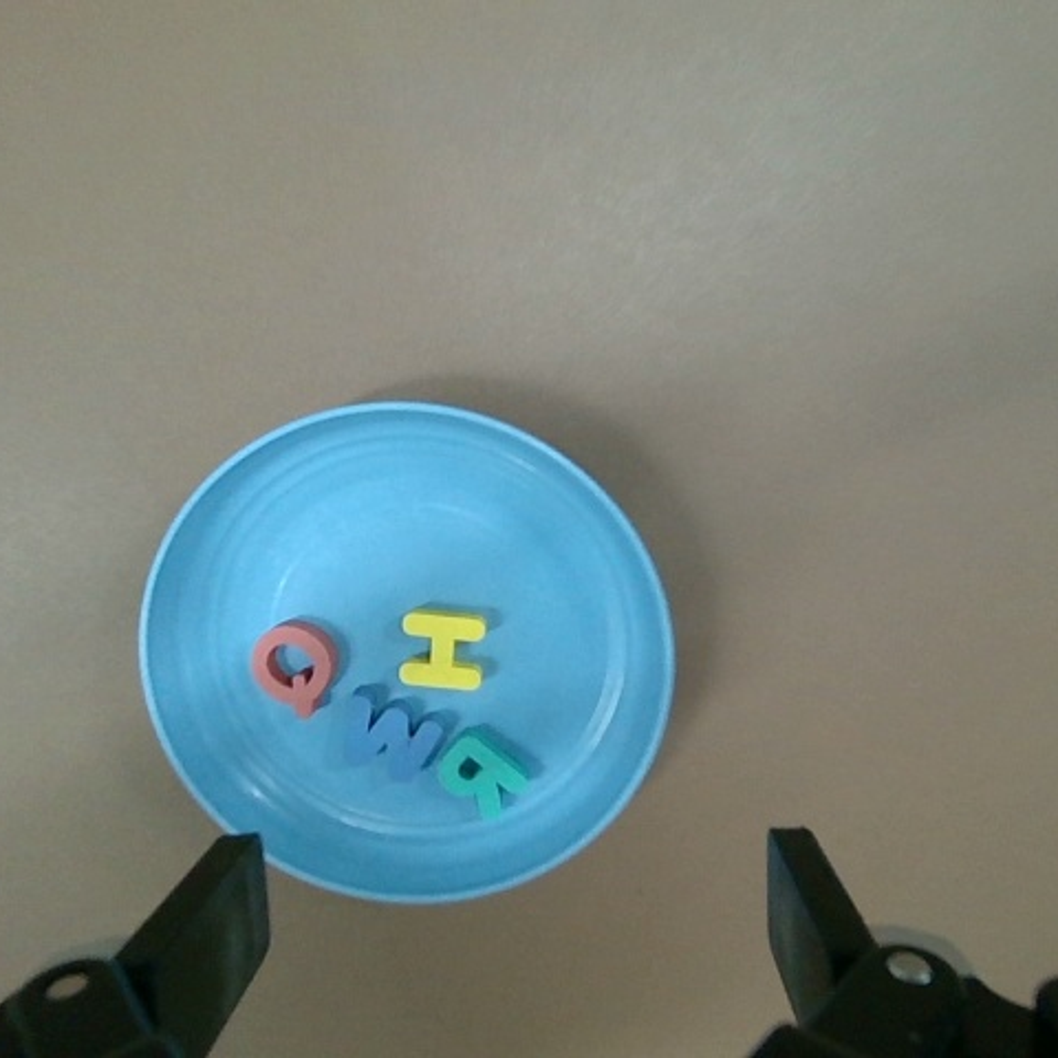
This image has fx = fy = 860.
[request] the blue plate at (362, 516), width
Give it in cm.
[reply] 19.8 cm
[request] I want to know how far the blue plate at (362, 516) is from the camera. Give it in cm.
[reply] 32.4 cm
